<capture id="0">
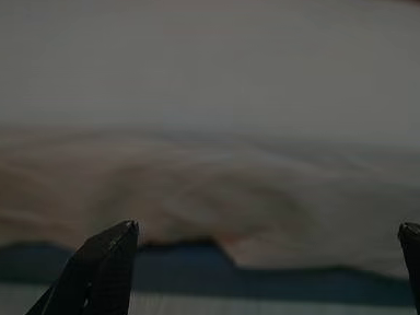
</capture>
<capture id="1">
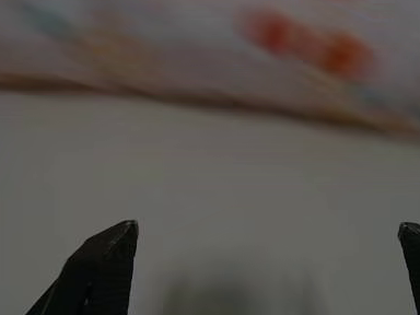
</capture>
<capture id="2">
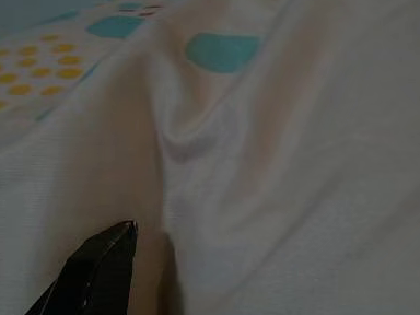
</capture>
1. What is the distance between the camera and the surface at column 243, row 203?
~11.1 cm
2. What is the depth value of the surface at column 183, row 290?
~10.9 cm
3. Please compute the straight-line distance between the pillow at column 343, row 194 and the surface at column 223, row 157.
~3.7 cm
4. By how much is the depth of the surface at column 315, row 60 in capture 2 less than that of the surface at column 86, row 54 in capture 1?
19.2 cm
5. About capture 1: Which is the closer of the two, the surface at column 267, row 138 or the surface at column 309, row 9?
The surface at column 309, row 9
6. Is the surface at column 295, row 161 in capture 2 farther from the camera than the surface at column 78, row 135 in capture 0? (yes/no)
No
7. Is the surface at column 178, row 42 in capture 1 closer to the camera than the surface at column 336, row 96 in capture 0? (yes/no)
Yes
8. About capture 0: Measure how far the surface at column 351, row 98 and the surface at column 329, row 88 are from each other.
~2.2 cm
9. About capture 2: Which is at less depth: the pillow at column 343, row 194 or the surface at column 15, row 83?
The pillow at column 343, row 194
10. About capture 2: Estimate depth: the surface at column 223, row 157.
~12.0 cm
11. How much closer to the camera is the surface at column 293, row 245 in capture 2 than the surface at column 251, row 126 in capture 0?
28.3 cm
